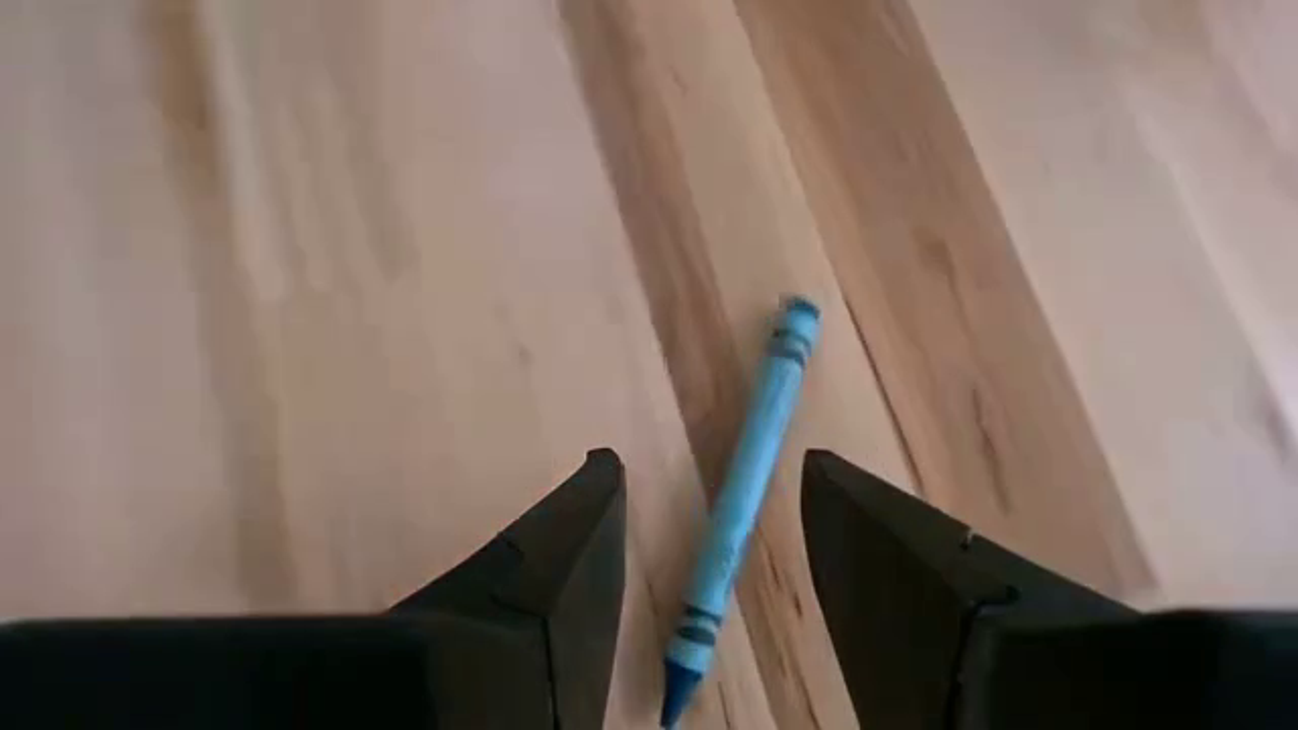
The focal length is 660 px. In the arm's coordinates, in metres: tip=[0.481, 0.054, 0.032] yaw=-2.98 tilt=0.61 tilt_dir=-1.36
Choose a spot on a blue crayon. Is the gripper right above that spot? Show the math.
Blue crayon: pixel (737, 507)
Spot straight below the gripper: (715, 488)
Gap right in the picture ≈ 0.004 m
Gap up in the picture ≈ -0.004 m
Picture right, in the arm's axes = (cos(yaw), sin(yaw)) = (cos(-2.98), sin(-2.98)) = (-0.987, -0.161)
Picture up, in the arm's axes = (-sin(yaw), cos(yaw)) = (0.161, -0.987)
Move = gap right * picture right + gap up * picture up = 0.004 * (-0.987, -0.161) + (-0.004) * (0.161, -0.987) = (-0.005, 0.003) m
New position = tip + move = (0.481, 0.054) + (-0.005, 0.003) = (0.476, 0.057) m
Distance to move = sqrt((-0.005)^2 + 0.003^2) = 0.006 m
Lined up (within 0.02 m)? 0.006 < 0.02, so yes
